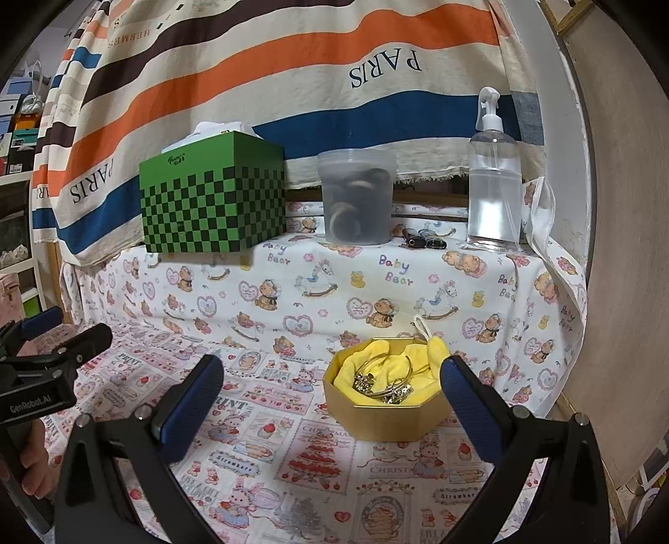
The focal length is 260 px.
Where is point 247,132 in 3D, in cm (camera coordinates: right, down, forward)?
(-10.5, -18.5, 26.4)

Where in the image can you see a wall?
(618, 250)

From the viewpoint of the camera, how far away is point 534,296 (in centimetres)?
22.1

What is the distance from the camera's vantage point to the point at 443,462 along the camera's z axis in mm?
152

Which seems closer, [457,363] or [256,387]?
[457,363]

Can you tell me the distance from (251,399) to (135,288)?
1.017 feet

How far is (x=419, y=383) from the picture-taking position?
21.9 cm

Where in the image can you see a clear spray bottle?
(494,184)

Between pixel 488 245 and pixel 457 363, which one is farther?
pixel 488 245

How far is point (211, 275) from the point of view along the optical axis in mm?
306

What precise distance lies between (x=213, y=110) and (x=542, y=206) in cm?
50.1

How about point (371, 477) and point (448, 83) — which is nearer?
point (371, 477)

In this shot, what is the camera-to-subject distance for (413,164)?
28.8 cm

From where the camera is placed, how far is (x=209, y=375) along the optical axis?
0.09m

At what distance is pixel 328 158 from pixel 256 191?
0.09 m

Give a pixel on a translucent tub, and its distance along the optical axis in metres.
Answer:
[356,196], 0.262 metres

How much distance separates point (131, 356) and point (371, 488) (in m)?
0.35

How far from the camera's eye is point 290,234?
1.119ft

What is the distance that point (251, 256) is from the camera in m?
0.29

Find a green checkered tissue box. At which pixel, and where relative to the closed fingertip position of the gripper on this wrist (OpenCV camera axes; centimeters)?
[213,196], offset (-13.1, -13.0, 11.8)

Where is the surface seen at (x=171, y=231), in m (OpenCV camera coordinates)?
(-0.206, -0.065, 0.276)

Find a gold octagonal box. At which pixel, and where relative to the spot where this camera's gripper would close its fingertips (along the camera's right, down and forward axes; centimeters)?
(388, 418), offset (4.2, 6.8, 4.4)
